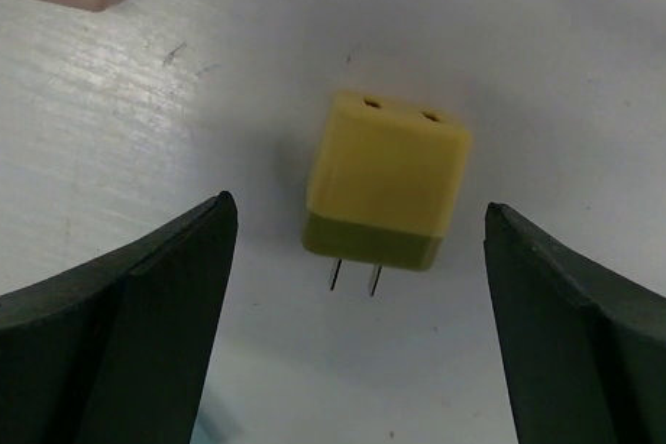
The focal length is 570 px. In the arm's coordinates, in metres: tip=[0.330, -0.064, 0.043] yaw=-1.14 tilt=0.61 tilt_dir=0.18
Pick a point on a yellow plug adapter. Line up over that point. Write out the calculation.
Yellow plug adapter: pixel (388, 169)
Where the gripper would land: (356, 204)
Gap right in the image ≈ 0.009 m
Gap up in the image ≈ 0.010 m
Image right, in the arm's axes = (cos(yaw), sin(yaw)) = (cos(-1.14), sin(-1.14)) = (0.418, -0.909)
Image up, in the arm's axes = (-sin(yaw), cos(yaw)) = (0.909, 0.418)
Move = gap right × image right + gap up × image up = 0.009 × (0.418, -0.909) + 0.010 × (0.909, 0.418) = (0.013, -0.004) m
Goal = tip + move = (0.330, -0.064) + (0.013, -0.004) = (0.343, -0.068) m
Length of the move = √(0.013² + (-0.004)²) = 0.014 m
Lined up before moving (within 0.02 m)? 0.014 < 0.02, so yes
